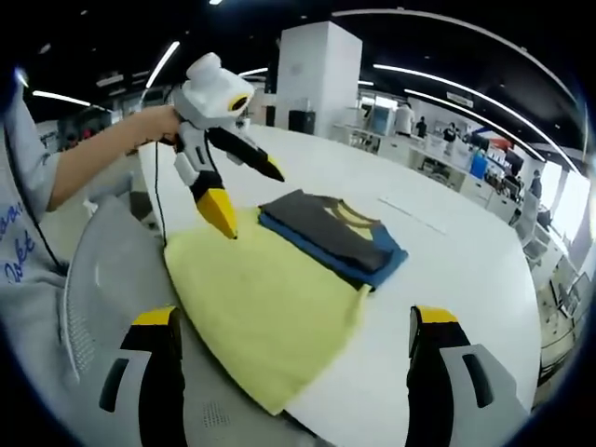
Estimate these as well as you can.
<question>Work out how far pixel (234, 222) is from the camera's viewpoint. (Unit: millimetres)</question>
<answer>168 millimetres or so.</answer>
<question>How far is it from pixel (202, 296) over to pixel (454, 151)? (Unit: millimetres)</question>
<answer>I get 2632 millimetres.</answer>
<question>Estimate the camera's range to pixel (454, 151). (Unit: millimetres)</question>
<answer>It's 1634 millimetres away.</answer>
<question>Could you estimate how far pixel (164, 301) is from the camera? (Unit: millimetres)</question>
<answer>Its depth is about 244 millimetres.</answer>
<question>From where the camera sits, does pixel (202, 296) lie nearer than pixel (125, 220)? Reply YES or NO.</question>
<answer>YES</answer>
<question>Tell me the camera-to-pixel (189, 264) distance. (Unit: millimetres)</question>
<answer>About 309 millimetres from the camera.</answer>
